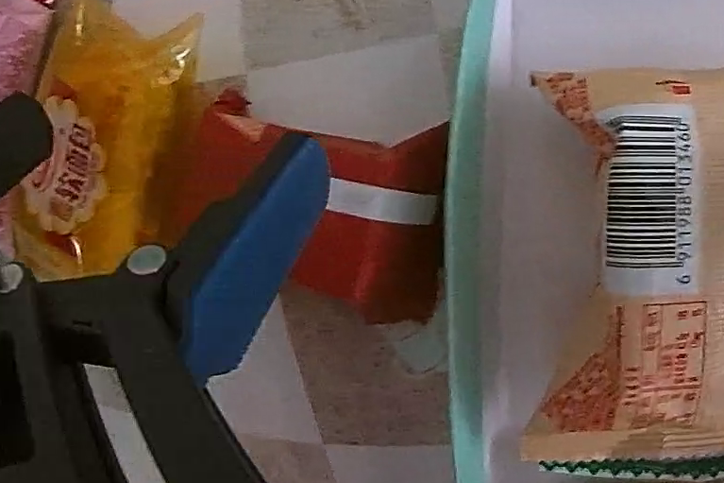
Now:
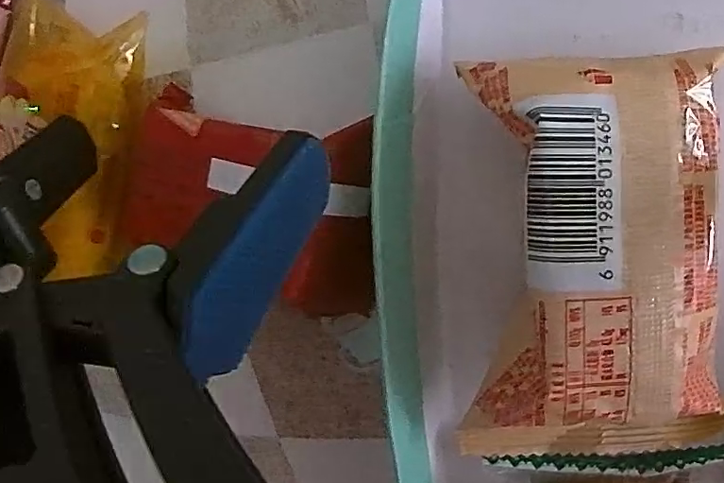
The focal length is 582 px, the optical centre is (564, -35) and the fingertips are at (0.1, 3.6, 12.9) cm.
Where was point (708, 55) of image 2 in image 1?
out of view
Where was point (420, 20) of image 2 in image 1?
[493, 29]
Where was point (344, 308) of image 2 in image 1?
[401, 315]
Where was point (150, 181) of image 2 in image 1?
[203, 186]
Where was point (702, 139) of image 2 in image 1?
out of view
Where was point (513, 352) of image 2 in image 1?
[581, 357]
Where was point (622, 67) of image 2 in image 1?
[699, 78]
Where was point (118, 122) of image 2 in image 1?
[167, 125]
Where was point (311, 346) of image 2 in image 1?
[366, 352]
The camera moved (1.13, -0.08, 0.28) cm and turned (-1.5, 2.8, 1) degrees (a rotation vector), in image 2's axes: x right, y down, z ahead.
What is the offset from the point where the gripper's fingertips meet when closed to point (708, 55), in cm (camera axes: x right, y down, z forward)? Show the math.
Match in image 1: out of view, so can't triangulate
Depth by eye ≈ 13.3 cm
Right of the camera = (x - centre x) * depth / focal length = (708 - 564) * 13.3 / 582 = 3.3 cm
Down from the camera = (y - centre y) * depth / focal length = (55 - (-35)) * 13.3 / 582 = 2.1 cm
Offset = (right, down, depth) - fingertips = (3.3, 2.1, 13.3) - (0.1, 3.6, 12.9) = (3.2, -1.5, 0.4) cm
Is that point where the fingertips would close? maybe
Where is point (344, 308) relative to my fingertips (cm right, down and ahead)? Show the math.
Match in image 1: (401, 315)
Lens distortion: too large to triangulate
Depth by eye ≈ 12.7 cm
Right of the camera ≈ -5.9 cm
Down from the camera ≈ 9.1 cm
Offset = (right, down, depth) - fingertips = (-5.9, 9.1, 12.7) - (0.1, 3.6, 12.9) = (-6.0, 5.5, -0.2) cm
Is that point where the fingertips would close? no
